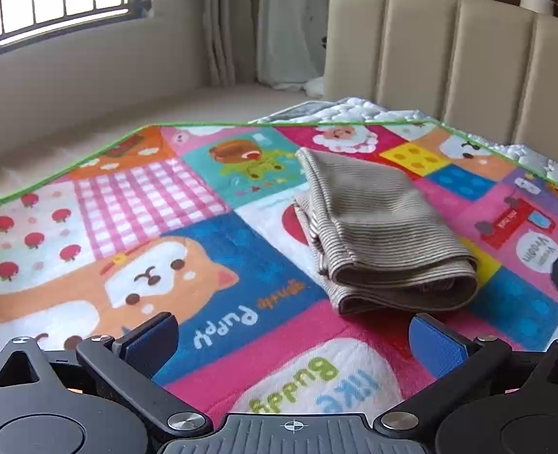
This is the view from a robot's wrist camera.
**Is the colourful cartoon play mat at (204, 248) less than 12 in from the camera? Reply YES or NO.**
NO.

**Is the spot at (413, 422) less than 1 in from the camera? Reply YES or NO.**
NO.

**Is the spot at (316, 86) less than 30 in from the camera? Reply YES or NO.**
NO.

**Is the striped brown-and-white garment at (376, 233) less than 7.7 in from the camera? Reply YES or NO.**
NO.

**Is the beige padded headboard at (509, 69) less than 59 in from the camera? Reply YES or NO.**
YES.

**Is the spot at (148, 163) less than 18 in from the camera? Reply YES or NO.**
NO.

